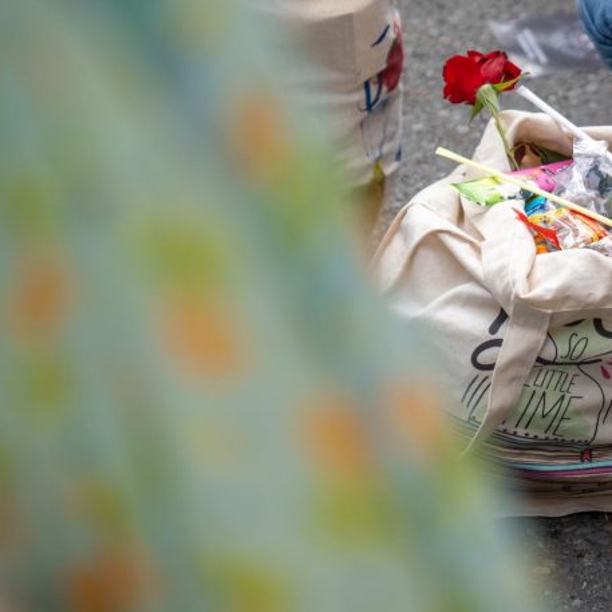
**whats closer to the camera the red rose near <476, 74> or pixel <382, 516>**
Pixel <382, 516> is closer.

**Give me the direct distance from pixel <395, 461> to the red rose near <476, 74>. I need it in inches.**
My estimate is 36.6 inches.

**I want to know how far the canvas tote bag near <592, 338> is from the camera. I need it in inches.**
Approximately 68.3 inches.

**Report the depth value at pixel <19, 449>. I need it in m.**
About 0.939 meters.

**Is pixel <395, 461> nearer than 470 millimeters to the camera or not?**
No

